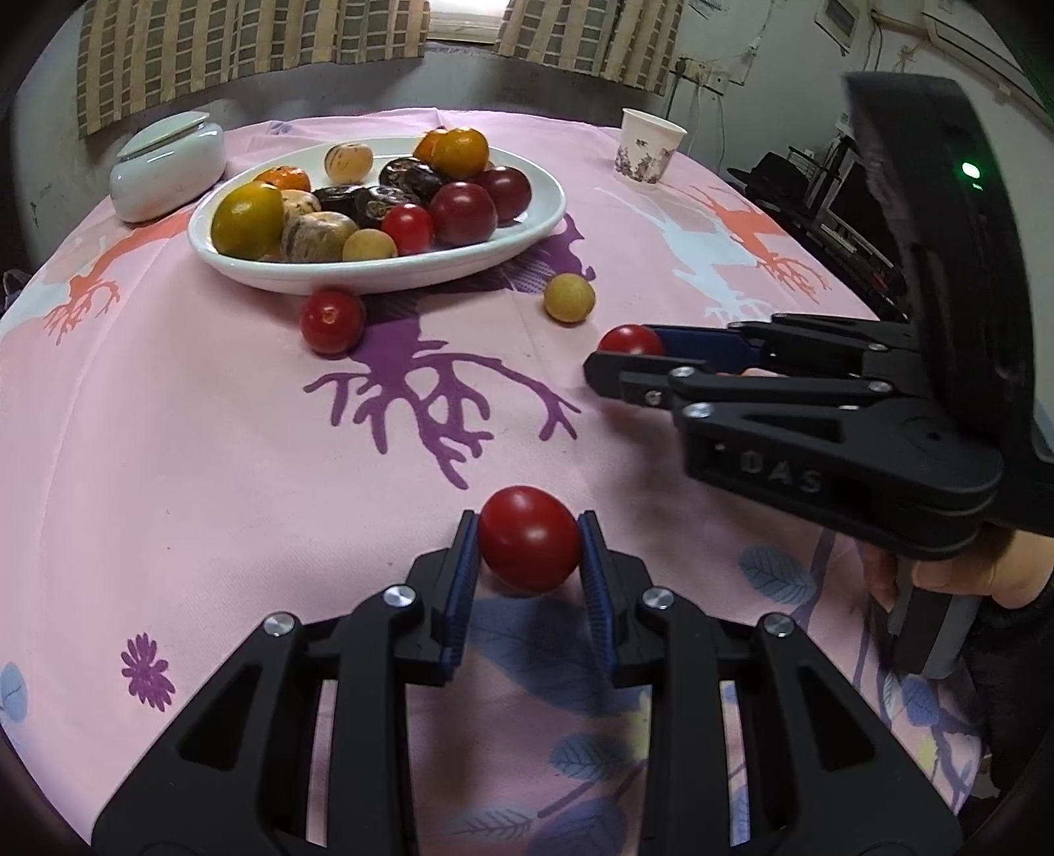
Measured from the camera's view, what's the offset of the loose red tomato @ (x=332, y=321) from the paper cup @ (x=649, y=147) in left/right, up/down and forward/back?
Left by 208 mm, down by 241 mm, back by 187 mm

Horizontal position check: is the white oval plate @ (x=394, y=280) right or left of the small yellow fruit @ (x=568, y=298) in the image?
Left

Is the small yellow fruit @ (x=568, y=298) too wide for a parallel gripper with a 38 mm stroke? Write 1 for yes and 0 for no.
0

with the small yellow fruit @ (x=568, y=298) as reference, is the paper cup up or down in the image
Up

